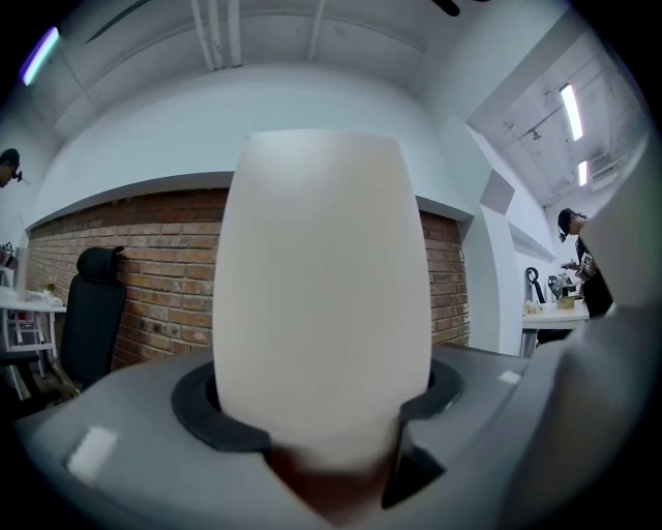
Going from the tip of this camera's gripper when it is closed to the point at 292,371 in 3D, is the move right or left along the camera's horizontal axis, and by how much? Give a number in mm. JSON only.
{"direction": "left", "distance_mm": 19}

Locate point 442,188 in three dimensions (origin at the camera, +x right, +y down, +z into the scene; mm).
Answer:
(587, -389, 669)

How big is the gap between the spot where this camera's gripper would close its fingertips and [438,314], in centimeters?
78.3

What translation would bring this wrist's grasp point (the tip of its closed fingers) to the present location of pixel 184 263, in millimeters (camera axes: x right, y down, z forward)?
(-569, -52, 363)

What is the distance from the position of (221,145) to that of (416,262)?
77.9 cm

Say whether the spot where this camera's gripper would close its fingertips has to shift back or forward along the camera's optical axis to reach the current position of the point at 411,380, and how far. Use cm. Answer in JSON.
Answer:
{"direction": "back", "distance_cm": 6.9}

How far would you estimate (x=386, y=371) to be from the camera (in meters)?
0.041

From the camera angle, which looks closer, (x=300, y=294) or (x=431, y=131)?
(x=300, y=294)

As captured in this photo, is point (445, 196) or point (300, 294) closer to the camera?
point (300, 294)

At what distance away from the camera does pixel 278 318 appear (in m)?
0.044

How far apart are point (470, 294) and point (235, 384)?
1098 mm

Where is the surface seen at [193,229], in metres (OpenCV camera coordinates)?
(-0.548, -0.136, 0.504)

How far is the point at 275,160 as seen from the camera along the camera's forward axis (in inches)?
2.25

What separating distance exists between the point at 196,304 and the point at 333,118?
1.025 m

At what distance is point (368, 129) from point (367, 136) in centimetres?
87.2

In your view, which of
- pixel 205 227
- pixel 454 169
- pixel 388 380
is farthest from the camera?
pixel 454 169

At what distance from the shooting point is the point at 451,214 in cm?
71.4

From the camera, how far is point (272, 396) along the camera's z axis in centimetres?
3.8

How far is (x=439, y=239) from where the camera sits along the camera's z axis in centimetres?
75.4

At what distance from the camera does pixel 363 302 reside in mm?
46

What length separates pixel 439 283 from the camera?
2.281 feet

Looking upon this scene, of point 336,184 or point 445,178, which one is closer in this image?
point 336,184

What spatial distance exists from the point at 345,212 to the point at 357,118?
0.981 m

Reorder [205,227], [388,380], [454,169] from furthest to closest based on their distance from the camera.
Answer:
[454,169], [205,227], [388,380]

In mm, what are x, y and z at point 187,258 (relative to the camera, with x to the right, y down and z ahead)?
(-550, -18, 479)

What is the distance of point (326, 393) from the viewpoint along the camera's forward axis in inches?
1.54

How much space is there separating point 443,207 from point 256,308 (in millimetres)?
907
